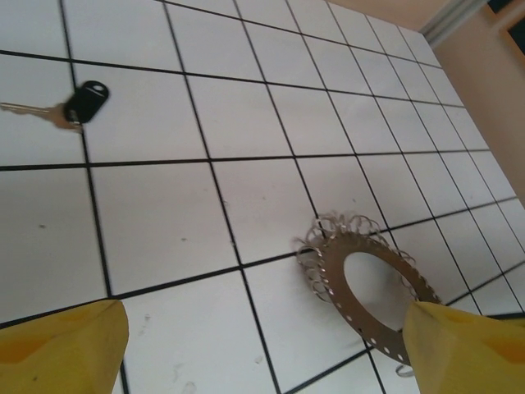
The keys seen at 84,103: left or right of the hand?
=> Left.
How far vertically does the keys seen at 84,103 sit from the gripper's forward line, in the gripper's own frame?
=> 2.6 centimeters up.
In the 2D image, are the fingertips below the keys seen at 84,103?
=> Yes.
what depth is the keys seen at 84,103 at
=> 25.8 centimeters.
